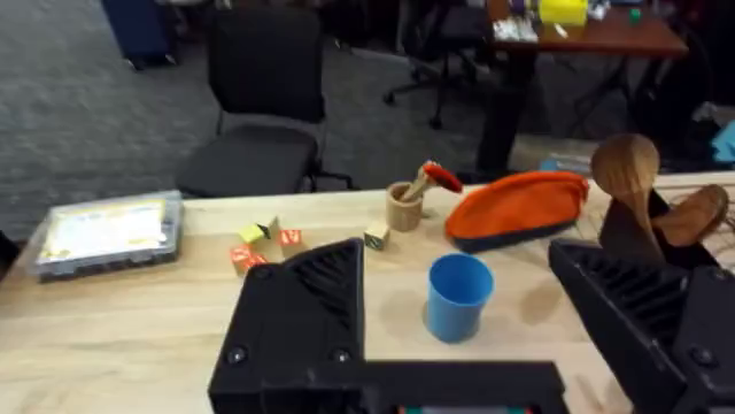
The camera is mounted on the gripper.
How far away from the viewer does the point at (571, 147) sit?
~2.12 m

How far away from the viewer does the point at (172, 388) sit?
~0.50 m

How far away from the viewer does the point at (640, 243) sit?
~0.53 m

How far away from the viewer does the point at (222, 194) sit?
~1.37 m

How far away from the viewer does the point at (548, 230) sit?
~0.66 m

